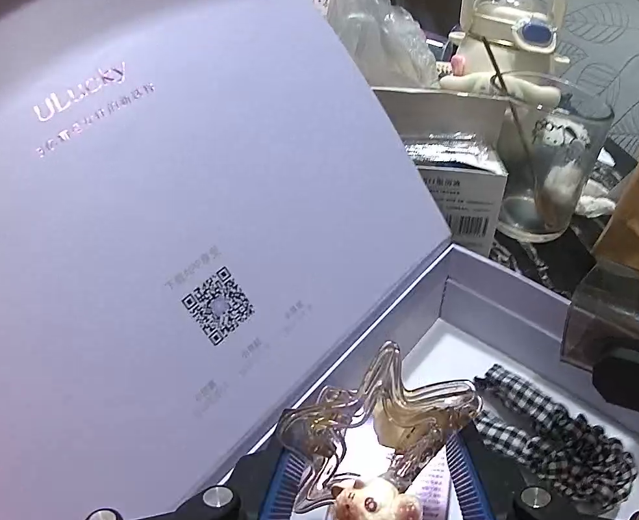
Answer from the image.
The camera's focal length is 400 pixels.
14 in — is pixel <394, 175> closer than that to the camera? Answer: Yep
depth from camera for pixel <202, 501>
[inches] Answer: 2.8
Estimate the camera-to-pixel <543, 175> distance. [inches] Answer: 9.1
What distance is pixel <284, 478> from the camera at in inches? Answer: 3.3
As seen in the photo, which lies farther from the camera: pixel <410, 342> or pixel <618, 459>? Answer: pixel <410, 342>
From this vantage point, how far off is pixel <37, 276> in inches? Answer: 3.8
